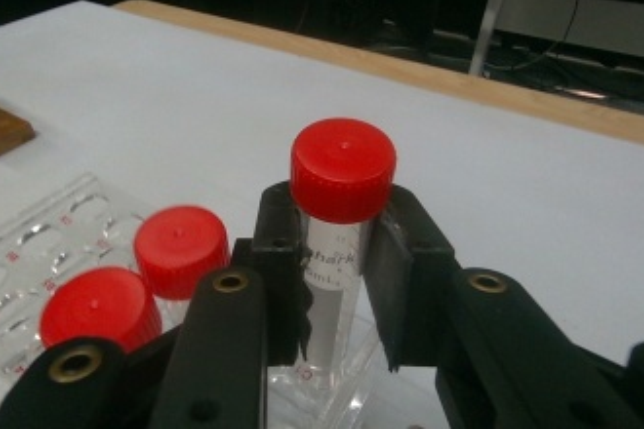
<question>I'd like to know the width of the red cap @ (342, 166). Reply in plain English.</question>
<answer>Best guess: 1.7 cm.</answer>
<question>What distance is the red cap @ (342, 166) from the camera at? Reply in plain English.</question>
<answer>6.8 cm.</answer>
